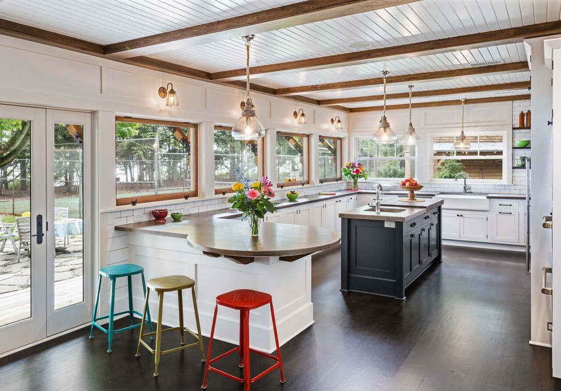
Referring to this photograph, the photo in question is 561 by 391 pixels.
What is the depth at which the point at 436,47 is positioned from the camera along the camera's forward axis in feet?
13.5

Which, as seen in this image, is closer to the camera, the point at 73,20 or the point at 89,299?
the point at 73,20

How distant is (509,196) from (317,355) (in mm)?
5382

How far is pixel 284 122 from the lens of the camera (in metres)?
7.05

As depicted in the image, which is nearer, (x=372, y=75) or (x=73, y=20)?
(x=73, y=20)

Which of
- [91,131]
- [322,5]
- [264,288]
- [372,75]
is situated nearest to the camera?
[322,5]

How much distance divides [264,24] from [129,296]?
2.67 meters

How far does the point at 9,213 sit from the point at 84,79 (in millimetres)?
1343

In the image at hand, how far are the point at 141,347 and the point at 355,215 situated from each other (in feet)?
8.69

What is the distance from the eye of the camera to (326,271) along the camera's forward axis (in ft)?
19.8

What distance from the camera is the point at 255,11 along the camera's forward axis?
3.23 meters

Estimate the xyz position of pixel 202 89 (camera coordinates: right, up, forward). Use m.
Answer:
(-0.95, 1.29, 5.34)

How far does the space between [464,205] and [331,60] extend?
4.23 meters

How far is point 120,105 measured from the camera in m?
4.32

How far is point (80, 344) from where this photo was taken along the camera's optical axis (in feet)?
12.1

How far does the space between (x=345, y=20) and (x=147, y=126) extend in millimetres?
2473

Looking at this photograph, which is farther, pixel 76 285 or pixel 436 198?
pixel 436 198

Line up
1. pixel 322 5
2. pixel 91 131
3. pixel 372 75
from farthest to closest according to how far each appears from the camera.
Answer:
pixel 372 75 > pixel 91 131 > pixel 322 5

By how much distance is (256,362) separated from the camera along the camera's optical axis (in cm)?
330

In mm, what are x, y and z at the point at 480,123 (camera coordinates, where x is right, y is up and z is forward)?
(3696, 1333, 8047)

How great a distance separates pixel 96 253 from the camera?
418cm

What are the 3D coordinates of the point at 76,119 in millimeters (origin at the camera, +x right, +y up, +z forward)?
(-1868, 692, 3988)

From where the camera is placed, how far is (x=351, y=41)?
418 centimetres
